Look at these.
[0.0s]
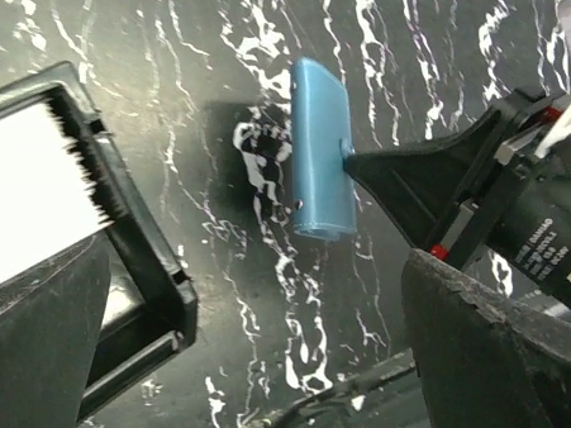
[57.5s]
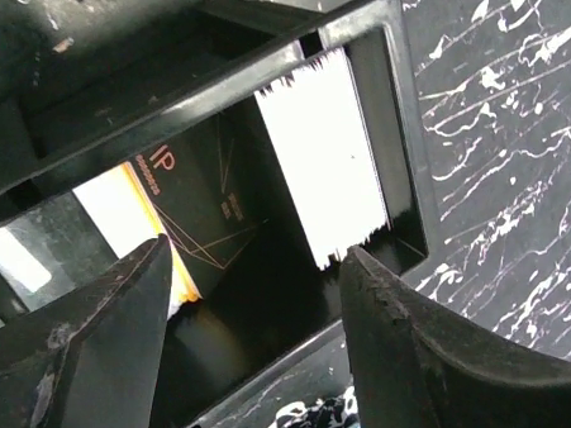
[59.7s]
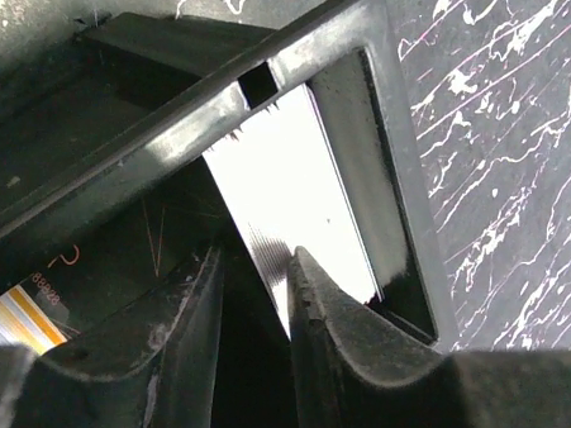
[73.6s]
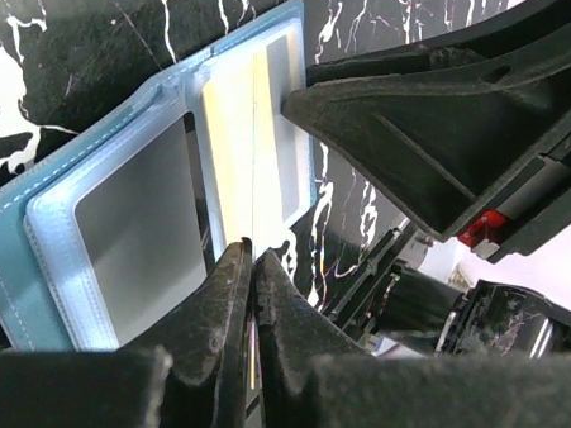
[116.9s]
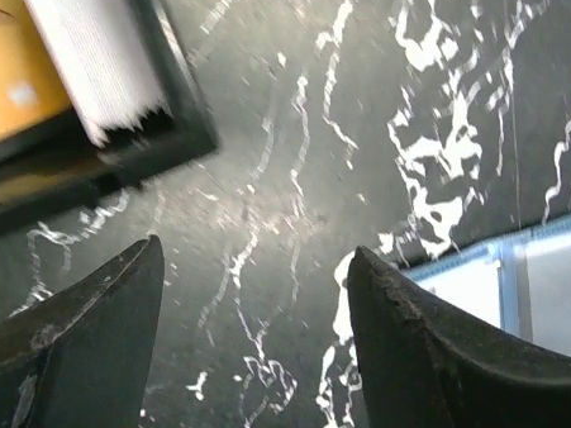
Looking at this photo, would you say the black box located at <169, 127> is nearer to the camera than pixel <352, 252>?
yes

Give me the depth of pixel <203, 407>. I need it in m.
0.285 meters

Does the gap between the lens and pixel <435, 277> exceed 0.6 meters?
no

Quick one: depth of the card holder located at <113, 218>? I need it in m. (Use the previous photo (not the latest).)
0.157 meters

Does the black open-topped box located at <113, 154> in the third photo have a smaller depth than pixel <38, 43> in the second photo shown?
yes

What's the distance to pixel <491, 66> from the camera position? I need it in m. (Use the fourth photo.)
0.175 meters

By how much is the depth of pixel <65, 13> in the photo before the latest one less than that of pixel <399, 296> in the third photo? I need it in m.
0.033 meters

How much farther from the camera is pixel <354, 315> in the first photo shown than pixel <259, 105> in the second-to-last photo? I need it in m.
0.251 meters

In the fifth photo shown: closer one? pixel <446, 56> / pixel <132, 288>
pixel <132, 288>

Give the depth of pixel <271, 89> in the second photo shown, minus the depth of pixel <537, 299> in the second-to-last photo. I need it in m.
-0.218 meters

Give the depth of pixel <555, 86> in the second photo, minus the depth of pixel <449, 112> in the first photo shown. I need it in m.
-0.163 meters

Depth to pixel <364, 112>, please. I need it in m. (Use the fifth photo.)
0.252 meters

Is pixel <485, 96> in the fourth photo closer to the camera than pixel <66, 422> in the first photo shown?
no

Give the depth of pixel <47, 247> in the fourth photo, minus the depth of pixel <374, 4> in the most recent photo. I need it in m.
-0.098 meters

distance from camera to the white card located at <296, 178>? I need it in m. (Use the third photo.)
0.134 meters

